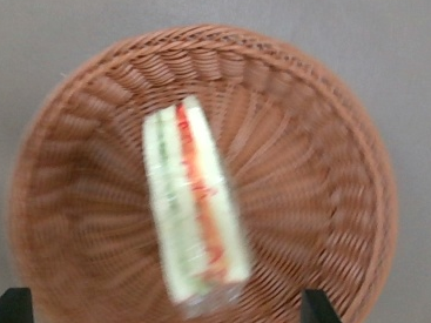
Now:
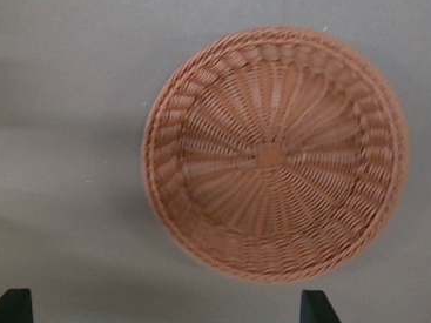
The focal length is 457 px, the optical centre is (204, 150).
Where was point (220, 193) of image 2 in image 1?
[114, 236]
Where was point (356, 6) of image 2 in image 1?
[385, 68]
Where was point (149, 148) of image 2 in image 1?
[37, 135]
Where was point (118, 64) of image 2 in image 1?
[49, 5]
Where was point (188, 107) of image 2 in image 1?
[118, 103]
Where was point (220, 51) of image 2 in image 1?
[192, 41]
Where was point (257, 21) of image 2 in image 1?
[256, 32]
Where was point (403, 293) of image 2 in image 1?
out of view
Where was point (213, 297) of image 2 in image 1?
out of view
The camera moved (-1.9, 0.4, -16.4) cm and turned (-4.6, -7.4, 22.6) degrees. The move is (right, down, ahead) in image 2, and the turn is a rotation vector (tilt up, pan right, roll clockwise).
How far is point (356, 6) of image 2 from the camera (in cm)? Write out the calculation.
Same point in image 1: (385, 68)
Lens distortion: small
Corrected for the turn = (385, 68) rotated by (4.6, 7.4, -22.6) degrees = (403, -57)
Shift in y = -57 - 6 = -63 px
Pixels from centre = -57 - 150 = -207 px
Depth = (focal length × move down - pixels from centre × move ahead) / shift = (457 × 0.4 - (-207) × (-16.4)) / (-63) = (182.8 - 3394.8) / (-63) = -3212 / (-63) = 51.0 cm
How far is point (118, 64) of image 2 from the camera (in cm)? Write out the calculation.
Same point in image 1: (49, 5)
Lens distortion: small
Corrected for the turn = (49, 5) rotated by (4.6, 7.4, -22.6) degrees = (59, 30)
Shift in x = 59 - 118 = -59 px
Pixels from centre = 59 - 204 = -145 px
Depth = (focal length × move right - pixels from centre × move ahead) / shift = (457 × (-1.9) - (-145) × (-16.4)) / (-59) = (-868.3 - 2378) / (-59) = -3246.3 / (-59) = 55.0 cm
